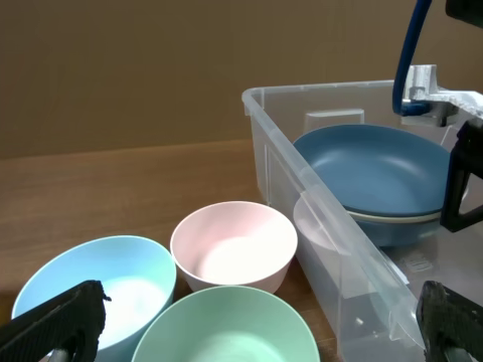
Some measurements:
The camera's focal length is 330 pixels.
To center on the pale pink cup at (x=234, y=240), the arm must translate left.
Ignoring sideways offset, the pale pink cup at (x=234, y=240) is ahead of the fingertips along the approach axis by 22.3 centimetres.
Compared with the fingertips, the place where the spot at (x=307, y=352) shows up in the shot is lower.
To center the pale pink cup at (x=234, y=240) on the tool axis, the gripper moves 3.2 centimetres to the left and 14.4 centimetres down.
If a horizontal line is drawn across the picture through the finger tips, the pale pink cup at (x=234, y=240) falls above it.
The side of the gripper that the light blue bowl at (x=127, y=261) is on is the left.
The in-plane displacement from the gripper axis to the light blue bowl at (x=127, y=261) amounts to 13.1 centimetres to the left and 13.5 centimetres down.
